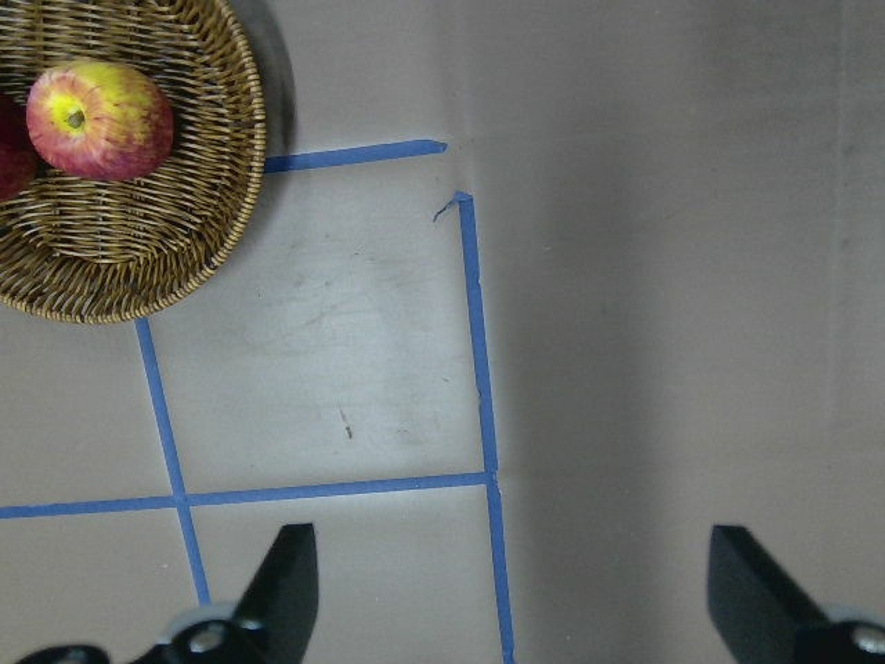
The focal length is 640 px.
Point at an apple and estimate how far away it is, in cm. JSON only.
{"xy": [100, 118], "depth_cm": 35.7}
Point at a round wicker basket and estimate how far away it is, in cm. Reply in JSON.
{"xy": [93, 252], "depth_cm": 43.3}
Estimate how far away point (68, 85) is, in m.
0.353
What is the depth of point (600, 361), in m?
0.441
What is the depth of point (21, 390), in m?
0.464
